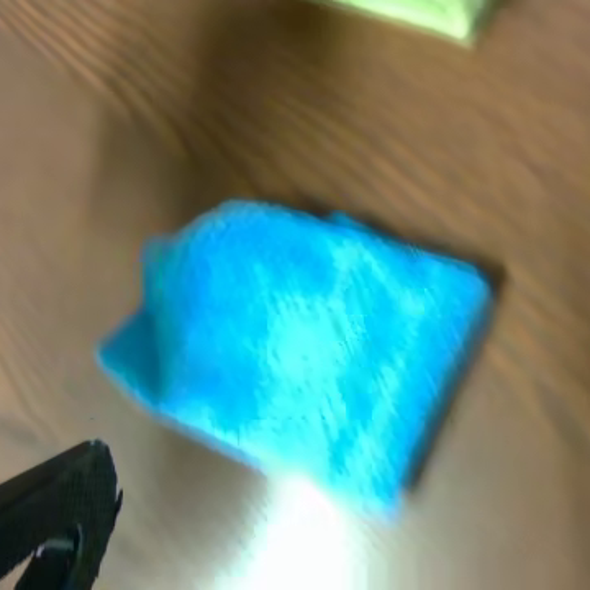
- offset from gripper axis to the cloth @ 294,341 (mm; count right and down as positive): [-35, 52]
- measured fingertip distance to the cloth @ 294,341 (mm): 156
